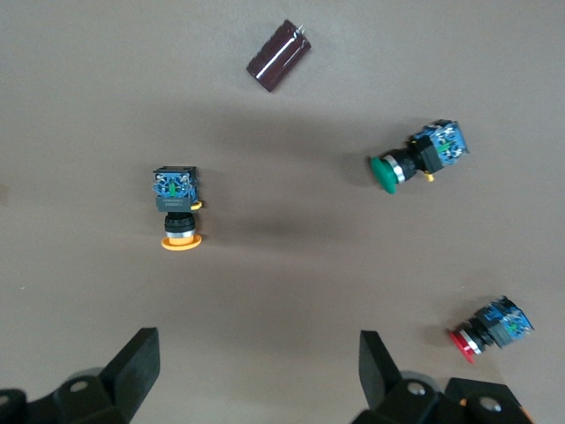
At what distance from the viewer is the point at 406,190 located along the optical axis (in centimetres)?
34.1

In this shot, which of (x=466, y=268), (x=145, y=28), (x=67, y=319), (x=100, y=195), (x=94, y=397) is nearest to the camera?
(x=94, y=397)

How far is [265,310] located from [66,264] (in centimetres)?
22.9

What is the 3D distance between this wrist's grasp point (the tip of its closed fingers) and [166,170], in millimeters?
204

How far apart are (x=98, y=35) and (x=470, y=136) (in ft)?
1.144

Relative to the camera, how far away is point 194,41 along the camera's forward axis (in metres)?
0.295

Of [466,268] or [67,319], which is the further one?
[67,319]

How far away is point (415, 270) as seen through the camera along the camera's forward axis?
374 mm

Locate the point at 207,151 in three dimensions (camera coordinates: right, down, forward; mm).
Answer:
(-75, -60, 331)

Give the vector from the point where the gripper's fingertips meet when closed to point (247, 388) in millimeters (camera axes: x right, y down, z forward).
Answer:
(-37, 166, 275)

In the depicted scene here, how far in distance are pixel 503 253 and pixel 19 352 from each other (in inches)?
23.06

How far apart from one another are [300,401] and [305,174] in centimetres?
30.5

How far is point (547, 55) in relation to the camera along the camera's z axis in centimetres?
29.5

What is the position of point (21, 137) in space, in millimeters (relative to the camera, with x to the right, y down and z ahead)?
(-256, -74, 329)

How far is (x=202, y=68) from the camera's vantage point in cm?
30.3

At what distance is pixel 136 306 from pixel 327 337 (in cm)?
22.8

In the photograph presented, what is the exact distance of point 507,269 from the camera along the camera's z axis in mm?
371

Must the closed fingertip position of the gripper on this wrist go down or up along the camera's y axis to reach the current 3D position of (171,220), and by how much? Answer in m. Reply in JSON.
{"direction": "up", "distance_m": 0.053}

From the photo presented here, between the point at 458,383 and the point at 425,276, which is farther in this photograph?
the point at 458,383

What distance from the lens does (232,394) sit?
444mm

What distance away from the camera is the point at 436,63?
0.979ft

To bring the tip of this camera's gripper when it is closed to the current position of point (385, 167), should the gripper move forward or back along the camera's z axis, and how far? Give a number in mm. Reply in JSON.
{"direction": "forward", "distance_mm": 144}

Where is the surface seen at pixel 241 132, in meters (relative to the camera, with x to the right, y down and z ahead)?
(-0.041, -0.076, 0.324)

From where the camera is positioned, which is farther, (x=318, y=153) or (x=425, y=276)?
(x=425, y=276)

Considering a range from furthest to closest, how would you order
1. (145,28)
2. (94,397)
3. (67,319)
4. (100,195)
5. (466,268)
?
(67,319) > (466,268) > (100,195) > (145,28) > (94,397)

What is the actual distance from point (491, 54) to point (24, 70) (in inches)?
16.39

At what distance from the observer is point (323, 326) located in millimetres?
402
